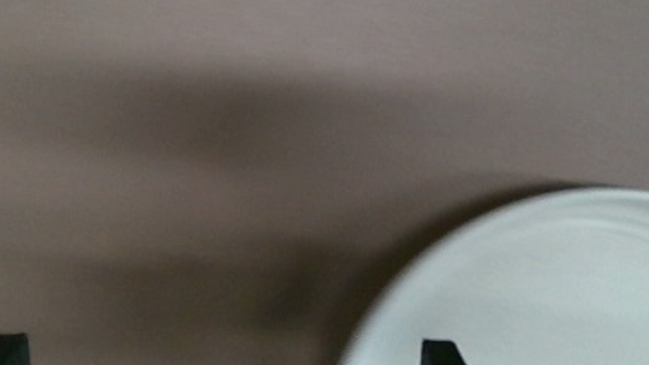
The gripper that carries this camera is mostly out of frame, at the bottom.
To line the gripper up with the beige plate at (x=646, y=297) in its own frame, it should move 15.7 cm to the right and 2.4 cm down.
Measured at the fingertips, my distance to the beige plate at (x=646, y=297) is 18.3 cm.
